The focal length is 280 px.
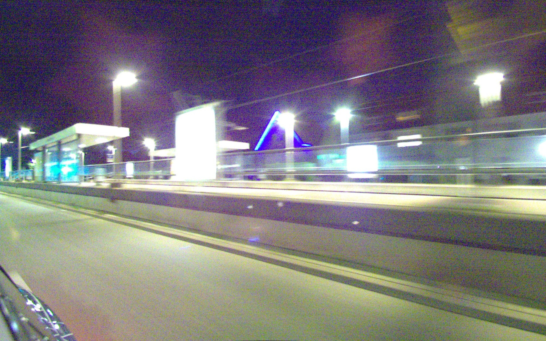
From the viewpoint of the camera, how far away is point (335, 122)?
133ft

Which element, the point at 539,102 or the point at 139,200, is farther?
the point at 539,102

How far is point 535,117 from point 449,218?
3114 cm

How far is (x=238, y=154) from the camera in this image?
6.24m

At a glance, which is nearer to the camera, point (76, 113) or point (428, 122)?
point (428, 122)

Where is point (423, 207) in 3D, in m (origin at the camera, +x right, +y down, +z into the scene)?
(1.97, 0.48, 3.63)

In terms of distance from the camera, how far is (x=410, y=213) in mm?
3655

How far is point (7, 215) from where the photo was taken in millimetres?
11127

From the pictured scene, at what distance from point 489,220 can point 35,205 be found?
63.6 feet

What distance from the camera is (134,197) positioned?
905 centimetres

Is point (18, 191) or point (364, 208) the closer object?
point (364, 208)

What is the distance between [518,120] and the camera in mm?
26047

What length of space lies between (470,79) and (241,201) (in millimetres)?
4190

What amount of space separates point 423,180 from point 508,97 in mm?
15785

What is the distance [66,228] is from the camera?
817cm

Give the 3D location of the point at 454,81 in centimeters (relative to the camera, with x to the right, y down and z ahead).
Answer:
(242, -111, 369)

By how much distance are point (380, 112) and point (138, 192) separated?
1278 inches

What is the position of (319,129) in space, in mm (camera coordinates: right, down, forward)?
(9753, -7452, 54369)

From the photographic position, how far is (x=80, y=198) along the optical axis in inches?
510

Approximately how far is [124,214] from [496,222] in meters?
9.98

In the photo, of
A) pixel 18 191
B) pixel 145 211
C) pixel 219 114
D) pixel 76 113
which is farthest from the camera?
pixel 76 113

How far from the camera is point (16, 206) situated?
1484 cm

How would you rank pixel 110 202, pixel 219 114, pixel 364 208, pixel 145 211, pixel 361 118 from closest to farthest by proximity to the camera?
pixel 364 208
pixel 219 114
pixel 145 211
pixel 110 202
pixel 361 118
